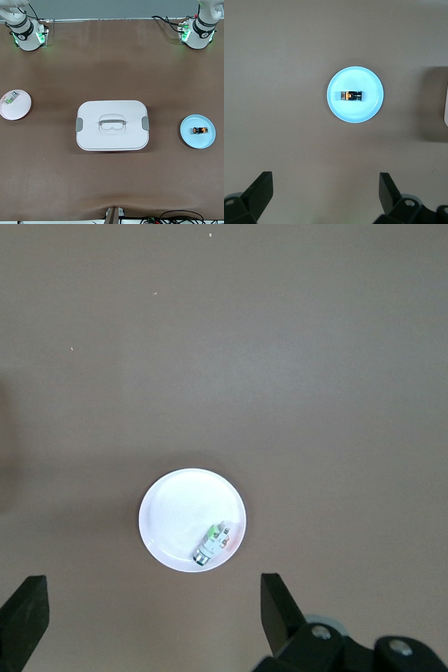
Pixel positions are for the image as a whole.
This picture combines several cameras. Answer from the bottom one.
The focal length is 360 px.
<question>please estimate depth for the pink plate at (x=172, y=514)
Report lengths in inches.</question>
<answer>roughly 24.7 in</answer>
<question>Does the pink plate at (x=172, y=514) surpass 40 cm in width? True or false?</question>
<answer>false</answer>
